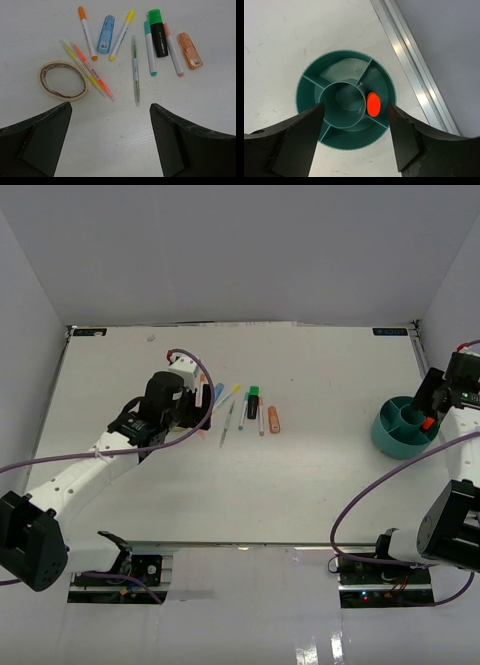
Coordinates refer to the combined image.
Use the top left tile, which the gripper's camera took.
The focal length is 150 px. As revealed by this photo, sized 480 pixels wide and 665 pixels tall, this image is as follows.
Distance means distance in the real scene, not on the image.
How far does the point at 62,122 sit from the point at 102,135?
0.182 m

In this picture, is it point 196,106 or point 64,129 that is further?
point 196,106

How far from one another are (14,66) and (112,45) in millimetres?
213

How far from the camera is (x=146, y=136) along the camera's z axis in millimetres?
303

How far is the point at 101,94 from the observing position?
1.002 ft

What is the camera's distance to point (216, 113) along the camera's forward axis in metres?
0.315

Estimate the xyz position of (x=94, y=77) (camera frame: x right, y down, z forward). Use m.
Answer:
(-0.044, -0.026, 0.304)

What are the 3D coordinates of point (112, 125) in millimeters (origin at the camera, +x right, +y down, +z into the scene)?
(-5, 74, 302)

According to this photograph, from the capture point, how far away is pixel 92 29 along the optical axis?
31.8 cm

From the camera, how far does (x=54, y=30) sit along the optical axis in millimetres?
314

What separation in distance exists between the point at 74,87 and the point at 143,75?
14.9 centimetres

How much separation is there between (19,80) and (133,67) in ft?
0.794

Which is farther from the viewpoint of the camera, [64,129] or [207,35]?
[207,35]

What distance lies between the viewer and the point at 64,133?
13.4 centimetres

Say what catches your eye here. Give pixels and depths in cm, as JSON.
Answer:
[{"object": "thin yellow pen", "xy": [82, 68], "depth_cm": 30.1}, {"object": "stubby light blue highlighter", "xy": [106, 34], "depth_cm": 30.6}, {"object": "stubby salmon pink highlighter", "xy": [190, 50], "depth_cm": 31.2}, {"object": "thin green pen", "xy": [136, 70], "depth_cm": 30.7}, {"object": "thin pink pen", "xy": [94, 73], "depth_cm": 30.1}, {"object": "white table", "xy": [111, 148], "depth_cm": 29.7}]

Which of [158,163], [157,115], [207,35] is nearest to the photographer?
[157,115]

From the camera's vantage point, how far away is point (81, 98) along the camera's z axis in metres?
0.303

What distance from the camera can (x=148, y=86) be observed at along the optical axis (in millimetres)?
313
